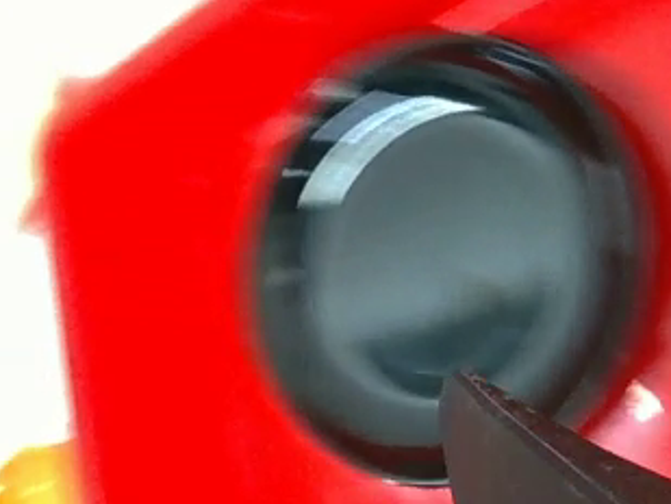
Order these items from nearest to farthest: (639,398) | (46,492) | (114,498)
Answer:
(639,398), (114,498), (46,492)

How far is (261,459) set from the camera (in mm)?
347

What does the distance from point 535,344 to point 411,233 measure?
56mm

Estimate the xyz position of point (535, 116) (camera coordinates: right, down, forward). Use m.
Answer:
(0.061, -0.042, 0.275)

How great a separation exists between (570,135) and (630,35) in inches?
1.54

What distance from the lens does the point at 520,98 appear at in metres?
0.28

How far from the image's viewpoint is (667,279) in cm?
26.5

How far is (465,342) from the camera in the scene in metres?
0.28

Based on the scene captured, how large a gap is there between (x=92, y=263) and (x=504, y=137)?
16.1cm

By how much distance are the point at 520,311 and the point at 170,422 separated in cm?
14.3

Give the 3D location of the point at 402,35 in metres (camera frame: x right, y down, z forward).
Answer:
(0.023, -0.076, 0.308)

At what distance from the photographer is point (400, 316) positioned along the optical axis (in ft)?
0.96

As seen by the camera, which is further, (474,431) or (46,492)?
(46,492)

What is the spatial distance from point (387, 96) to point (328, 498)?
0.499 feet

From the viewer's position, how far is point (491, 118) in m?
0.28

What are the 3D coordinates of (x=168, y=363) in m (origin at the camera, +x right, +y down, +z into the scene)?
(-0.068, 0.045, 0.338)

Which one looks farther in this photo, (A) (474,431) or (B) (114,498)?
(B) (114,498)

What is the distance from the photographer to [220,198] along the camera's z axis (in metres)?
0.38

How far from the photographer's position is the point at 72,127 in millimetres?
329

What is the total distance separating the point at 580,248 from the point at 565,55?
6.8 centimetres

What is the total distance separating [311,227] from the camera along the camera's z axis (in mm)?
314

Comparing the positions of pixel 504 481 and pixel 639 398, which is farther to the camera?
pixel 639 398

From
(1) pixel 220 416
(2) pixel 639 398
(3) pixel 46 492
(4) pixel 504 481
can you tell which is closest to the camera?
(4) pixel 504 481
